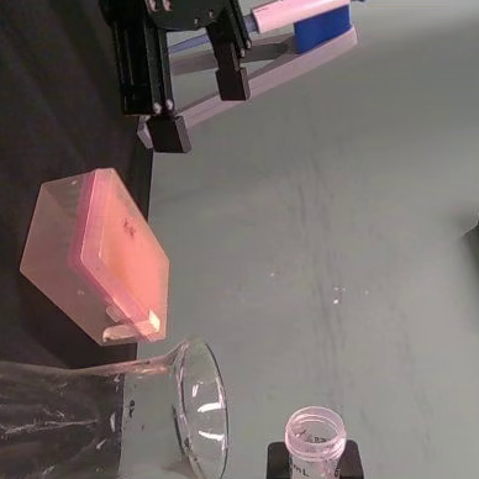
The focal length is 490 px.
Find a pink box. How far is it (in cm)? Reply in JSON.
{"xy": [93, 254], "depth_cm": 30.8}
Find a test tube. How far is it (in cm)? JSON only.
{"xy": [315, 436], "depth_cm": 15.0}
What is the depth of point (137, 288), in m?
0.357
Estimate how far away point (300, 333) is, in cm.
83.8
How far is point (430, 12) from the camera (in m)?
1.232
